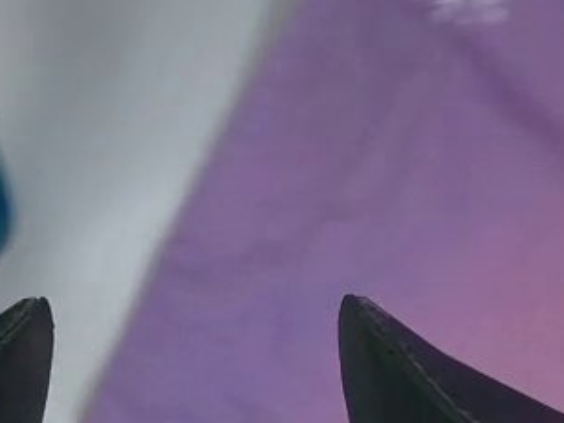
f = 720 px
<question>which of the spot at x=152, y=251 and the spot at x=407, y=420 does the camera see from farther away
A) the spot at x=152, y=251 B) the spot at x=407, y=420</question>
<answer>A) the spot at x=152, y=251</answer>
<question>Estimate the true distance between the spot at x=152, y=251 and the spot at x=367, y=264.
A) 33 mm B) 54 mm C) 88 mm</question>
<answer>C) 88 mm</answer>
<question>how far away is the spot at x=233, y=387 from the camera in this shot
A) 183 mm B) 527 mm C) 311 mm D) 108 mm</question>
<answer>C) 311 mm</answer>
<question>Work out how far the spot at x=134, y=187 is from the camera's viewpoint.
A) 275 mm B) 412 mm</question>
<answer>A) 275 mm</answer>
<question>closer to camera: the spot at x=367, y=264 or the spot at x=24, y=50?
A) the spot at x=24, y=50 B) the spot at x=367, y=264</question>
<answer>A) the spot at x=24, y=50</answer>
